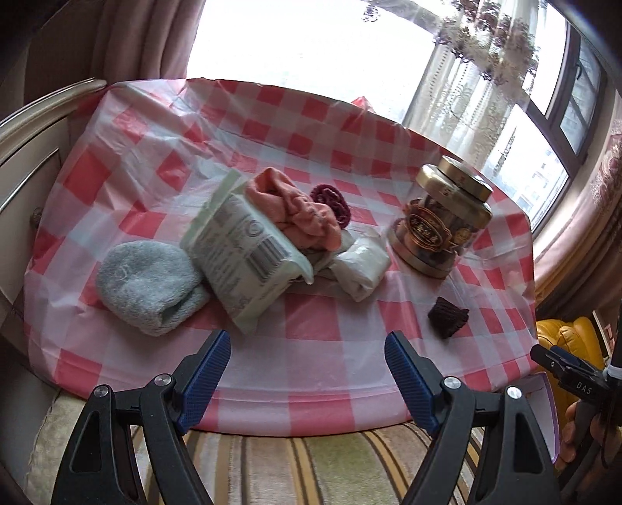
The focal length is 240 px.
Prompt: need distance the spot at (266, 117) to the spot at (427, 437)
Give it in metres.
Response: 0.631m

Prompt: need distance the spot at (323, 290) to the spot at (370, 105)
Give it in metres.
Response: 0.531m

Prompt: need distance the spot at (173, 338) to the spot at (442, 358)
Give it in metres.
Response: 0.296m

